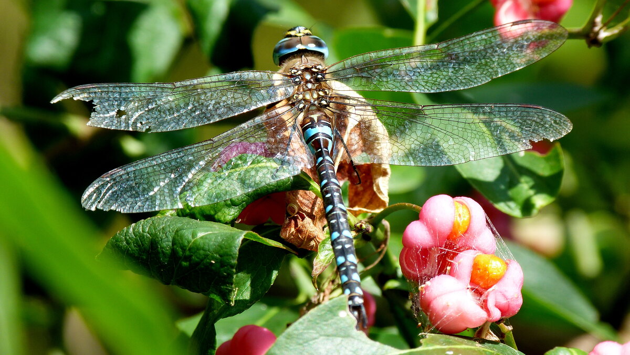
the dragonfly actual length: 4 inches.
